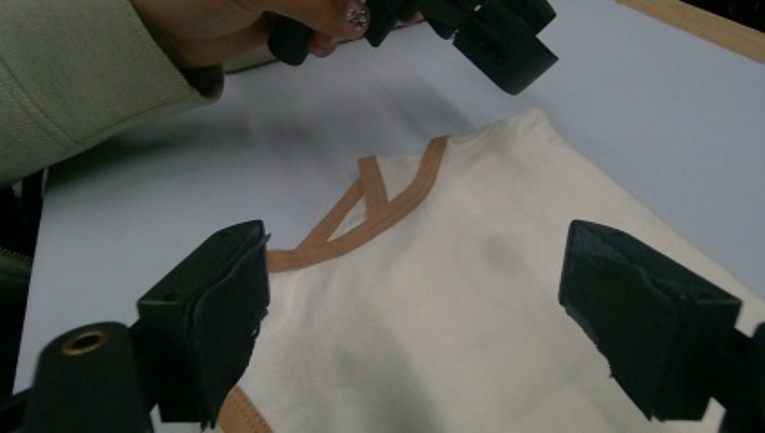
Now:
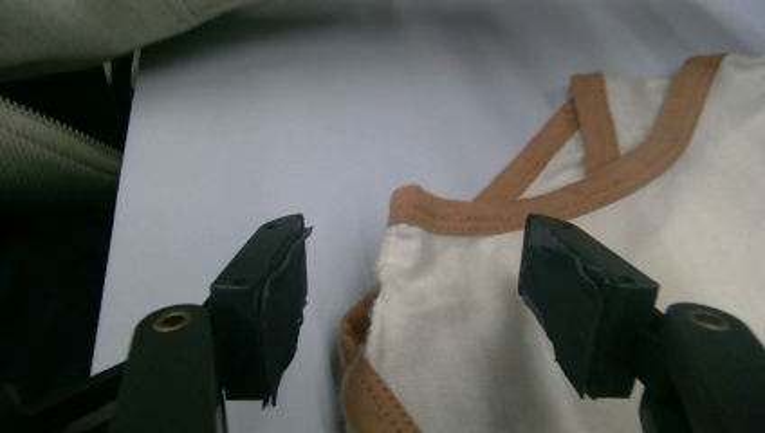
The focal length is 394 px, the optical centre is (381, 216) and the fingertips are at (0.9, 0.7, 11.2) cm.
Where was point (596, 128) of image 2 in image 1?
[373, 191]
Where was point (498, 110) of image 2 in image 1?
[313, 189]
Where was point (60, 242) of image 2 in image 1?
out of view
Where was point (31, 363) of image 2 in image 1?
out of view
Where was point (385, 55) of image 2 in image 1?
[237, 159]
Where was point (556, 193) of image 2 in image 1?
[349, 234]
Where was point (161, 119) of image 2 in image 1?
[68, 224]
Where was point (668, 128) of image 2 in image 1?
[417, 184]
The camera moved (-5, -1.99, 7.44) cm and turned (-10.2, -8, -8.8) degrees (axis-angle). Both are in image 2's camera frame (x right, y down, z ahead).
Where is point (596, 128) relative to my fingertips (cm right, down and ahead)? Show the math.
Match in image 1: (373, 191)
Lens distortion: small
Corrected for the turn = (373, 191) rotated by (10.2, 8, 8.8) degrees = (438, 122)
Parallax in x = 438 - 596 = -158 px
Pixels from centre = 438 - 381 = 57 px
Depth = (focal length * move right - pixels from centre * move ahead) / parallax = (394 * (-5) - 57 * 7.44) / (-158) = (-1970 - 424.08) / (-158) = -2394.08 / (-158) = 15.2 cm
Right of the camera = (x - centre x) * depth / focal length = (596 - 381) * 15.2 / 394 = 8.3 cm
Down from the camera = (y - centre y) * depth / focal length = (128 - 216) * 15.2 / 394 = -3.4 cm
Offset = (right, down, depth) - fingertips = (8.3, -3.4, 15.2) - (0.9, 0.7, 11.2) = (7.4, -4.1, 4.0) cm
Between the fingers? no
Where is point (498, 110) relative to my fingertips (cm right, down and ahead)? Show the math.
Match in image 1: (313, 189)
Lens distortion: small
Corrected for the turn = (313, 189) rotated by (10.2, 8, 8.8) degrees = (378, 112)
Parallax in x = 378 - 498 = -120 px
Pixels from centre = 378 - 381 = -3 px
Depth = (focal length * move right - pixels from centre * move ahead) / parallax = (394 * (-5) - (-3) * 7.44) / (-120) = (-1970 - (-22.32)) / (-120) = -1947.68 / (-120) = 16.2 cm
Right of the camera = (x - centre x) * depth / focal length = (498 - 381) * 16.2 / 394 = 4.8 cm
Down from the camera = (y - centre y) * depth / focal length = (110 - 216) * 16.2 / 394 = -4.4 cm
Offset = (right, down, depth) - fingertips = (4.8, -4.4, 16.2) - (0.9, 0.7, 11.2) = (3.9, -5.1, 5.0) cm
Between the fingers? no
